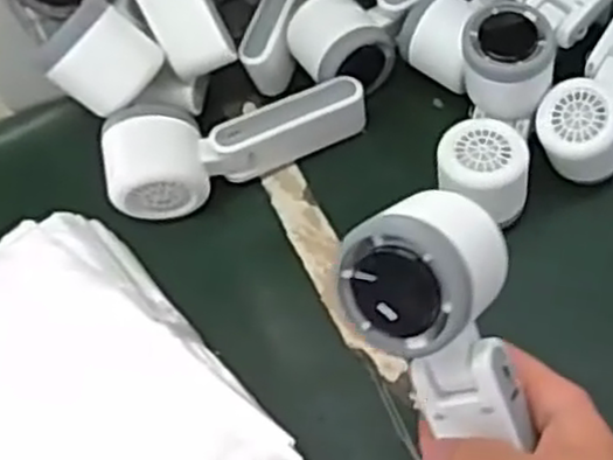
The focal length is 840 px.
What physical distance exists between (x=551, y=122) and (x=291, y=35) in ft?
0.63

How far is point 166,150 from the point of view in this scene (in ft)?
1.92

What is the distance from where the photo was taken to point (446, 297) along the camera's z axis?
324 millimetres

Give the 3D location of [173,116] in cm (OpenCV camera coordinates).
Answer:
(-7.9, -7.3, 60.8)

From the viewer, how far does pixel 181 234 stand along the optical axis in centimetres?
60.3

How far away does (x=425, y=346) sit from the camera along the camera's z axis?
334mm

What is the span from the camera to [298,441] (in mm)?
511

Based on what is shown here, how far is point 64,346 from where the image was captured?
1.733ft

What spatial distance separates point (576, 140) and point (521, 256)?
8.9 centimetres

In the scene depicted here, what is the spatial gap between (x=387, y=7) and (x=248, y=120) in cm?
13.2

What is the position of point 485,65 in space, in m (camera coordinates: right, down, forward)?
(0.111, -0.102, 0.525)

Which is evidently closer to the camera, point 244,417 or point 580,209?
point 244,417

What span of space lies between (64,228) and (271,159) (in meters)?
0.13

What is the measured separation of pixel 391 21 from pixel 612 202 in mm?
202

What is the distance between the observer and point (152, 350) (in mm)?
522

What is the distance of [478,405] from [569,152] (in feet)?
0.79

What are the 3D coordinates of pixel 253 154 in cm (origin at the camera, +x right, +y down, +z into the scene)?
(-2.9, -4.9, 59.5)

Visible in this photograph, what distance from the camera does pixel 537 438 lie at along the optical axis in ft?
1.15

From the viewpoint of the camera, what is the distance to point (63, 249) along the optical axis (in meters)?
0.56
